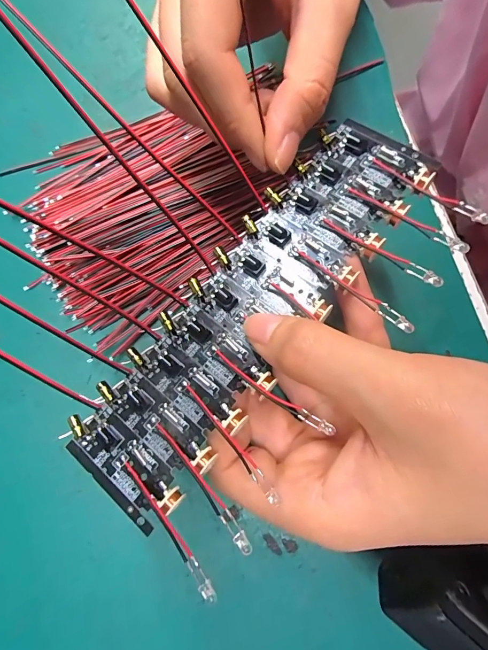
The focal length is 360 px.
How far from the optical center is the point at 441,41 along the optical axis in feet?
0.715

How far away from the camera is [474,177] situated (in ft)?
0.682

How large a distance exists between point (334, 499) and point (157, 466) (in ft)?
0.186

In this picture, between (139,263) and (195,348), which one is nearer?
(195,348)

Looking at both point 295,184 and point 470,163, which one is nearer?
point 295,184

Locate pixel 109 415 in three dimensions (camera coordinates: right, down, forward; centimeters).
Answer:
(-4.7, 3.2, 12.6)

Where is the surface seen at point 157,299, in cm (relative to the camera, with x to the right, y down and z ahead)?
(-4.5, -1.3, 18.5)

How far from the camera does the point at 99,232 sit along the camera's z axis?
18.3cm

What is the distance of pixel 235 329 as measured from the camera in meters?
0.129

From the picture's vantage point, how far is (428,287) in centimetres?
18.8

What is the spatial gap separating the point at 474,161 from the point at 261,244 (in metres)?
0.153

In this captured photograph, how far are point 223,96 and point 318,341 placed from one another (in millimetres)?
87

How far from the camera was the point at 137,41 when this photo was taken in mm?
222

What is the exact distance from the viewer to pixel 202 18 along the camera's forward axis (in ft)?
0.355

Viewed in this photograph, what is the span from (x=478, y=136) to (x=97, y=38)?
0.233 m

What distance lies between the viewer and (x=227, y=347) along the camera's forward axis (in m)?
0.127

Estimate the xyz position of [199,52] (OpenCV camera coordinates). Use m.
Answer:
(-0.014, -0.085, 0.111)

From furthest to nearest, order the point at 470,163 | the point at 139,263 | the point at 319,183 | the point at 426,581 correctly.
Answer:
the point at 470,163 > the point at 139,263 > the point at 319,183 > the point at 426,581

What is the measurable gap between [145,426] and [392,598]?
0.094m

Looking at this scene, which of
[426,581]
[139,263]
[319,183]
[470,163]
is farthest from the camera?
[470,163]

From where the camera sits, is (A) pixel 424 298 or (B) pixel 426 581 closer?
(B) pixel 426 581

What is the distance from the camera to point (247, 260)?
0.132m
